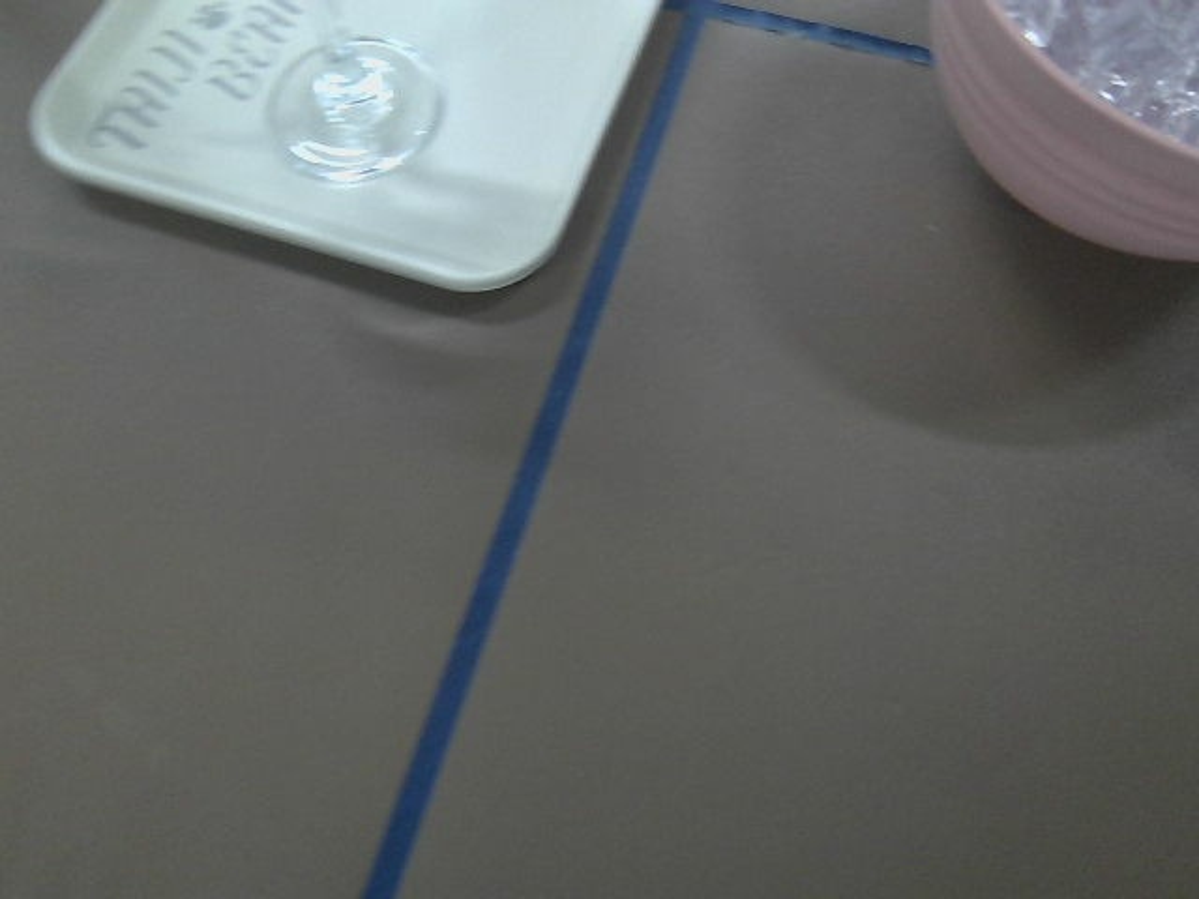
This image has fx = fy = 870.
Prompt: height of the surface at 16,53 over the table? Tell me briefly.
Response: Its height is 0.0 centimetres.

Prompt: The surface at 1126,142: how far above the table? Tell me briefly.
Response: Its height is 8.8 centimetres.

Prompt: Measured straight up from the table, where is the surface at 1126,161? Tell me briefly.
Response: Its height is 8.1 centimetres.

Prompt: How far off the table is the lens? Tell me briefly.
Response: The camera is at 29.8 centimetres.

